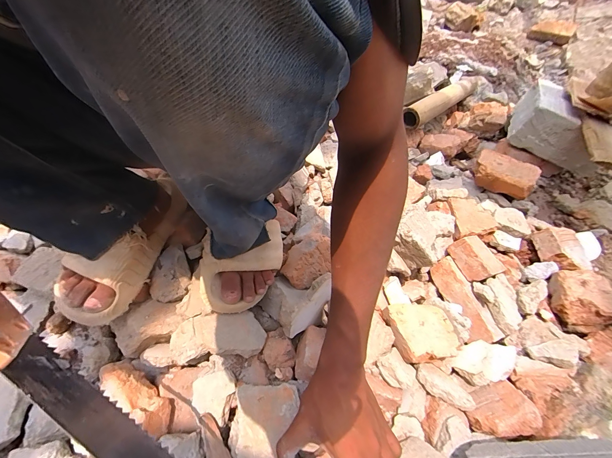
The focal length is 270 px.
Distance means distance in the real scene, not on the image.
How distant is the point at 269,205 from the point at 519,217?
19.84 inches

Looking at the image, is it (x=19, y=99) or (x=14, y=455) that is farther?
(x=14, y=455)

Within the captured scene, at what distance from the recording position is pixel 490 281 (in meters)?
0.48

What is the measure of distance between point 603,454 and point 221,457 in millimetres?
413

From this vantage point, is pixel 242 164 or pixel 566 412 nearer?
pixel 242 164

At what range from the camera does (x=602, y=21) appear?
3.090 ft

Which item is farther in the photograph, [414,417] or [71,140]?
[414,417]

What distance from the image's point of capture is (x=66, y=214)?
0.36 metres

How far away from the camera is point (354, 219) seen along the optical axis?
28.5 centimetres

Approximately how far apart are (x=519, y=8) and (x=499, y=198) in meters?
1.11

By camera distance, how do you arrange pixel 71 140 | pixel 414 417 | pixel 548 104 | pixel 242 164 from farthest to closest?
pixel 548 104, pixel 414 417, pixel 71 140, pixel 242 164

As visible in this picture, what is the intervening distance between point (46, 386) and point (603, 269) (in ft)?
2.80

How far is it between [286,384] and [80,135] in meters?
0.41

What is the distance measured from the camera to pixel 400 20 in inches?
5.77

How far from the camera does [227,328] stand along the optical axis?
416 mm

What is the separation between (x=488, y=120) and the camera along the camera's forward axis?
2.475 feet

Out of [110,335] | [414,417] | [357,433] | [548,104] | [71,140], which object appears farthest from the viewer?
[548,104]

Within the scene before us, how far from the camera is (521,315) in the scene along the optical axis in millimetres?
457

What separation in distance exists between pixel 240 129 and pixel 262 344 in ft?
1.21

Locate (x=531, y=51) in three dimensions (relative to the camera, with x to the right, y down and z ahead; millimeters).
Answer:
(851, -670, 1032)

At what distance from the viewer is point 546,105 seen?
57.7cm

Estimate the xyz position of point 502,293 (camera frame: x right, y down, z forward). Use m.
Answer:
(0.340, 0.112, 0.473)

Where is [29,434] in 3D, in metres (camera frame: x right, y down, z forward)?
(-0.348, 0.259, 0.345)
